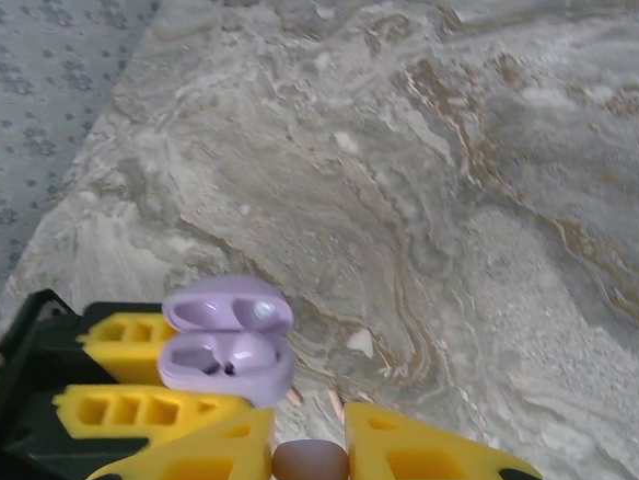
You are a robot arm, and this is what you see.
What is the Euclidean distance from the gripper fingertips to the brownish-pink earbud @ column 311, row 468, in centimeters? The fingertips are 1.0 centimeters from the brownish-pink earbud @ column 311, row 468.
